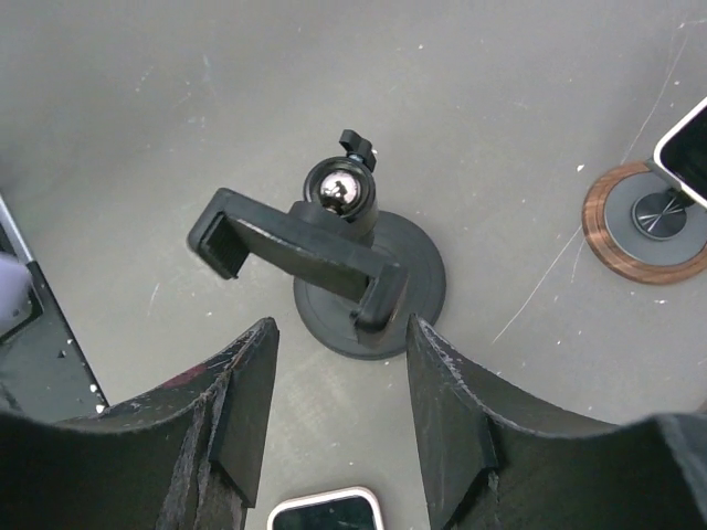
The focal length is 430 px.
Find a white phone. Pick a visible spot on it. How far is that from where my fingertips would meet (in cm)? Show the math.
Where the fingertips would meet: at (342, 327), depth ~ 14.9 cm
White phone: at (351, 508), depth ~ 28.3 cm
Ahead = object depth - fingertip depth = 28.3 - 14.9 = 13.4 cm
Right of the fingertips ~ 0.3 cm
Down from the fingertips ~ 13.8 cm
Distance = sqrt(ahead**2 + right**2 + down**2) = sqrt(13.4**2 + 0.3**2 + 13.8**2) = 19.2 cm
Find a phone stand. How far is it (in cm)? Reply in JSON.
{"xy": [367, 269], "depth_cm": 13.3}
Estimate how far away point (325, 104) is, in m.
0.370
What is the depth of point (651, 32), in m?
0.353
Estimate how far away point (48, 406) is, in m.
0.330
